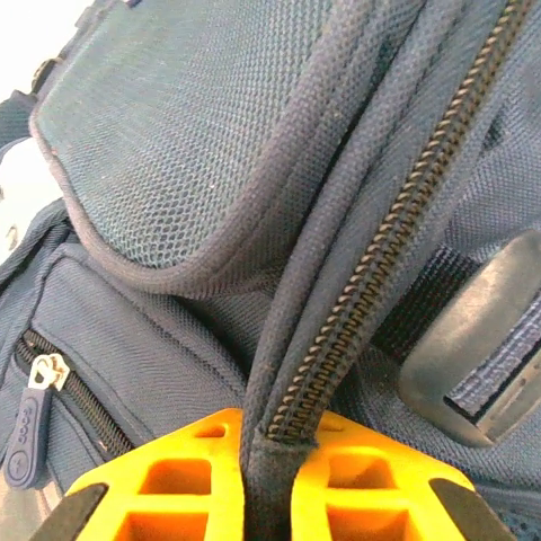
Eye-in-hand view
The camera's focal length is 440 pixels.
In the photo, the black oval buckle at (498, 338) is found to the right of the gripper.
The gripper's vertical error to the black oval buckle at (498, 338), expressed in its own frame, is 3 centimeters up.
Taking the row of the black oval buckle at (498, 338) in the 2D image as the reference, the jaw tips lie below it.
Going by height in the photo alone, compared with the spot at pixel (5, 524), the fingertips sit higher.
